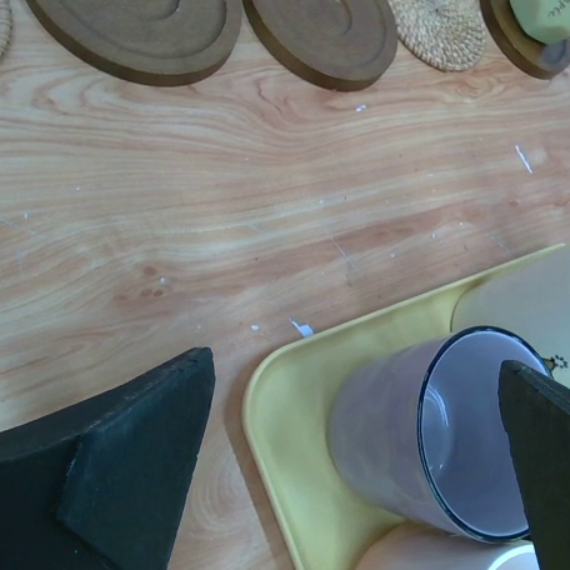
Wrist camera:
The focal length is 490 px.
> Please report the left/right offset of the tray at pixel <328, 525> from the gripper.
Should be 13 millimetres to the left.
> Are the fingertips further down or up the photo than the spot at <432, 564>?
In the photo, the fingertips appear further up.
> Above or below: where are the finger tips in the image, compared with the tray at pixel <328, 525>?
The finger tips appear above the tray at pixel <328, 525> in the image.
